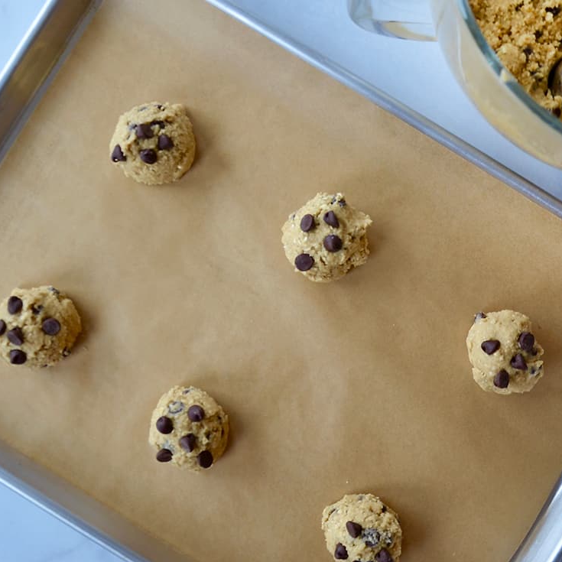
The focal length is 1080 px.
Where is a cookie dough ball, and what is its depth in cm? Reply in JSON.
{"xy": [326, 238], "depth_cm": 54.9}
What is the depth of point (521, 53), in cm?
48.9
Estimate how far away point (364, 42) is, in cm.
58.0
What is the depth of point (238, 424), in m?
0.58
